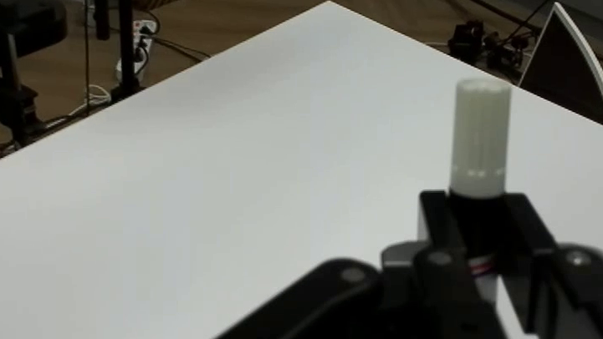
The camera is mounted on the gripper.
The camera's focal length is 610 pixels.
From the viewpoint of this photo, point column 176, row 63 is 198 centimetres away.
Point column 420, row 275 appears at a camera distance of 12 centimetres.
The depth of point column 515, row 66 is 229 centimetres.
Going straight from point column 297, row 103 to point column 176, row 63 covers 143 centimetres.
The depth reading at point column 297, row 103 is 64 centimetres.
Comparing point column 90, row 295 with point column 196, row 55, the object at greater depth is point column 196, row 55.
